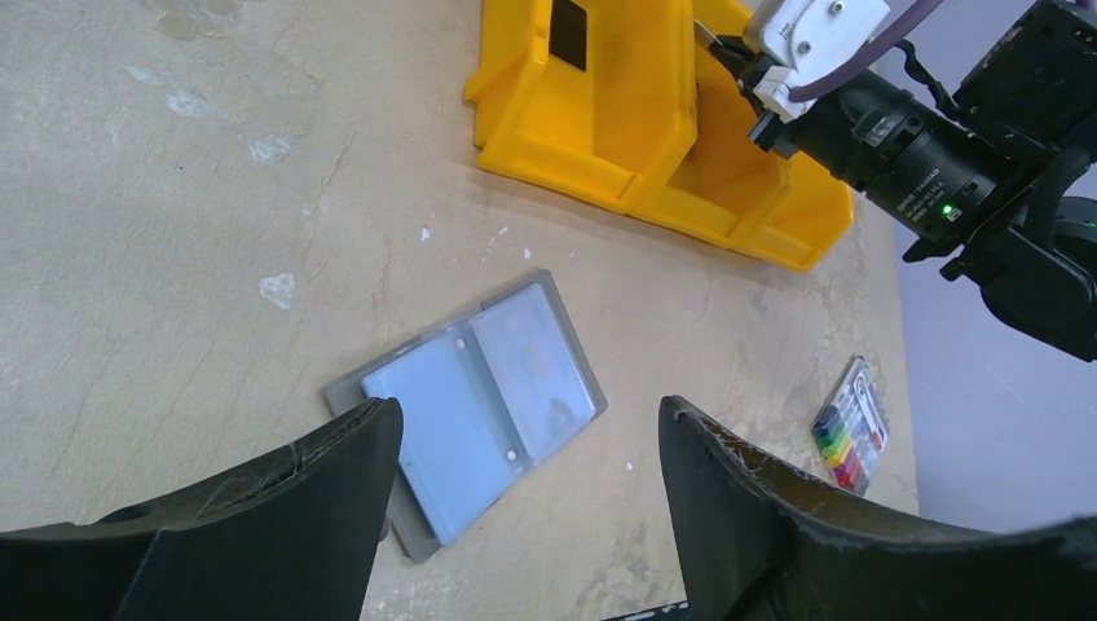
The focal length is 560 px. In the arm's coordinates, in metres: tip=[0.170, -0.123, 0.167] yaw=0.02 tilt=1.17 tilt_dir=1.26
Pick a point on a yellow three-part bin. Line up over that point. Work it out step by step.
Yellow three-part bin: at (595, 89)
Spot straight below the gripper: (337, 423)
Offset right in the picture ~ 0.163 m
Offset up in the picture ~ 0.248 m
Picture right, in the arm's axes = (cos(yaw), sin(yaw)) = (cos(0.02), sin(0.02)) = (1.000, 0.020)
Picture up, in the arm's axes = (-sin(yaw), cos(yaw)) = (-0.020, 1.000)
Move = offset right * picture right + offset up * picture up = 0.163 * (1.000, 0.020) + 0.248 * (-0.020, 1.000) = (0.158, 0.251) m
Target = tip + move = (0.170, -0.123) + (0.158, 0.251) = (0.328, 0.128) m
Distance to move = sqrt(0.158**2 + 0.251**2) = 0.297 m
Lined up to begin with (within 0.02 m)? 0.297 >= 0.02, so no
